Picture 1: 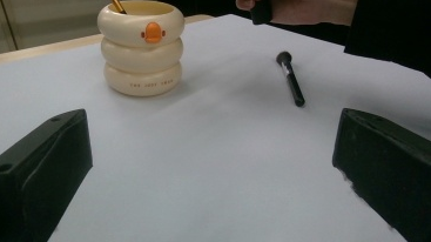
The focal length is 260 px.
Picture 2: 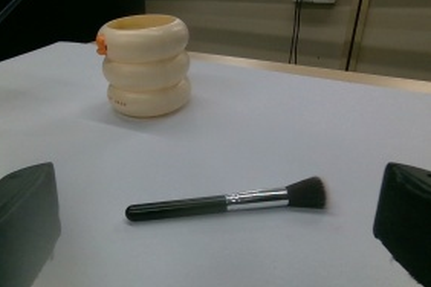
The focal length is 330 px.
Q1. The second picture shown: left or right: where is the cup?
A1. left

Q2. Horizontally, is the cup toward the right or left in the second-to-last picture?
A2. left

